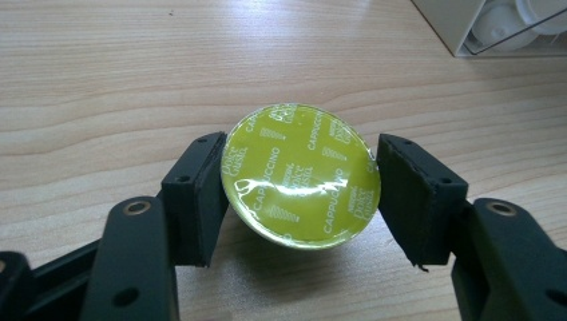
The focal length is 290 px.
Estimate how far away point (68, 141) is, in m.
0.128
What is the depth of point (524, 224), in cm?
6.4
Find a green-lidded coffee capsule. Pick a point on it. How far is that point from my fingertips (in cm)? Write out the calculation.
Where the fingertips would meet: pixel (296, 148), depth: about 10.8 cm
Green-lidded coffee capsule: pixel (300, 174), depth: about 8.8 cm
Forward = object depth - fingertip depth = 8.8 - 10.8 = -2.0 cm
Right of the fingertips: about 0.0 cm
Down from the fingertips: about 0.9 cm
Distance = sqrt(forward^2 + right^2 + down^2) = sqrt((-2.0)^2 + 0.0^2 + 0.9^2) = 2.2 cm
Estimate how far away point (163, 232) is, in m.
0.062
